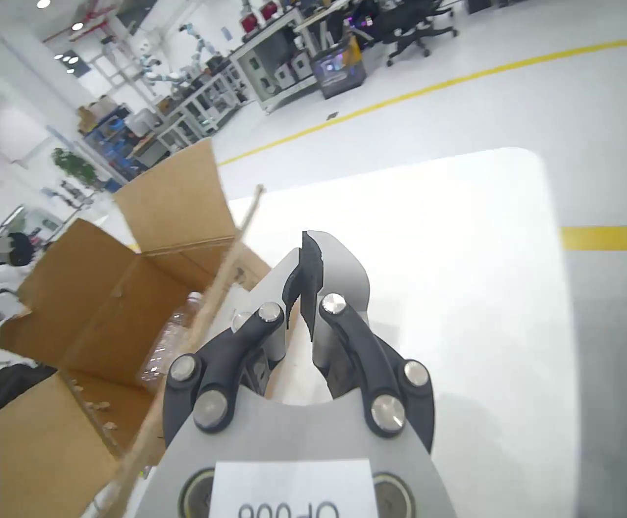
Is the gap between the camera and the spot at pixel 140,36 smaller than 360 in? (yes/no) Yes.
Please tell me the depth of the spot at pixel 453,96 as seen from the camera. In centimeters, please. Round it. 156 cm.
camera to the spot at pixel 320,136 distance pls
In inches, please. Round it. 86 in.
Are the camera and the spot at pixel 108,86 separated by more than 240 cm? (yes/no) Yes.
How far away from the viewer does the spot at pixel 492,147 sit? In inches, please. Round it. 46 in.
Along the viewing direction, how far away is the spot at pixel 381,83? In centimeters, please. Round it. 222 cm.
